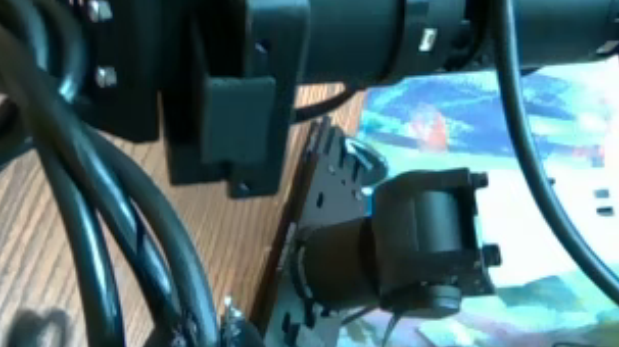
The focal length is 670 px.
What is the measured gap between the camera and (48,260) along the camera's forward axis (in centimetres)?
38.1

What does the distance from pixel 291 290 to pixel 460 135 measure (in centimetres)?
76.0

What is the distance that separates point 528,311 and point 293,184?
3.836ft

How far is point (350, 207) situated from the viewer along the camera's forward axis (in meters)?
0.593

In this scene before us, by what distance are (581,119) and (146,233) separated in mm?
1122

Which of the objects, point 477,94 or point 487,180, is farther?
point 477,94

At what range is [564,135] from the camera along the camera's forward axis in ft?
3.747

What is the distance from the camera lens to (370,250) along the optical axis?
45.8 centimetres

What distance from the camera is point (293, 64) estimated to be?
0.455 feet

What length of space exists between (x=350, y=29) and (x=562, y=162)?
1086mm

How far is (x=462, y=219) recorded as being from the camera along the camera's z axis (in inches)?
16.75

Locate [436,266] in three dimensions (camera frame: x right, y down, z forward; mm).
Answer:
(73, 54, 417)

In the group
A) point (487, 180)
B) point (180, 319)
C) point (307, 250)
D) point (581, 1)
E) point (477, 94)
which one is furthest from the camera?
point (477, 94)

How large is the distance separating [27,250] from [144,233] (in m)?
0.314

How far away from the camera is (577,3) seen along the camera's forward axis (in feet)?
0.593

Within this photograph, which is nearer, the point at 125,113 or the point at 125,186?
the point at 125,186

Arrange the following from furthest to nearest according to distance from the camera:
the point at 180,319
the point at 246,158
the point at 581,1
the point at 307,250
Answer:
1. the point at 307,250
2. the point at 581,1
3. the point at 246,158
4. the point at 180,319

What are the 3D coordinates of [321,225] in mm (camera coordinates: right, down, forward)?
(8, 41, 554)

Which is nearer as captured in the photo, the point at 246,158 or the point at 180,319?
the point at 180,319

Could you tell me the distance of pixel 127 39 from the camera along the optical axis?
6.01 inches

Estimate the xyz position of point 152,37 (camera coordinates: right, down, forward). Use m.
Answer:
(-0.037, -0.032, 0.152)

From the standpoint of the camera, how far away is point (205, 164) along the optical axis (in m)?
0.161

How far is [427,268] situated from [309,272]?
0.105m
